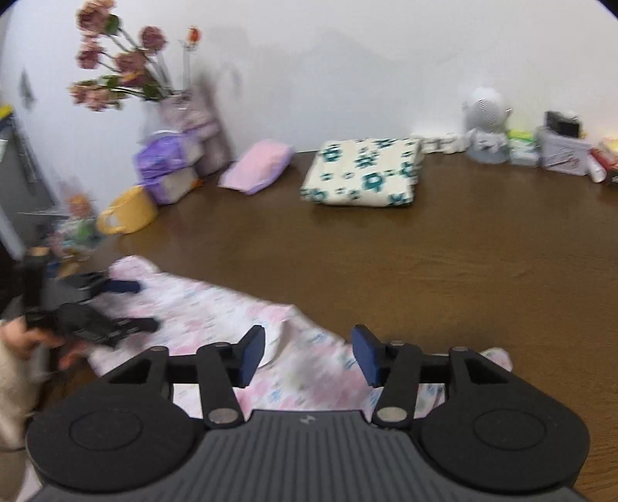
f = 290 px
Tell me how far into the scene point (500, 81) sits, measured from the camera. Report lengths in m.
about 0.364 m
Tell me how far into the scene point (506, 85) sits, measured from the camera. Report lengths in m.
about 0.362 m
Tell me how far into the scene point (521, 363) sits, measured from the camera. Report lengths in m.
about 0.173 m
Tell me how far into the scene point (441, 336) sits, measured from the camera. Report lengths in m.
about 0.216 m
Tell me how far into the scene point (194, 177) sits, measured from the camera. Report lengths in m.
about 0.661 m
Tell me how far into the scene point (544, 216) sits, measured from the camera. Report lengths in m.
about 0.286 m
Estimate the camera's range to point (349, 256). Report lengths in m.
about 0.319 m
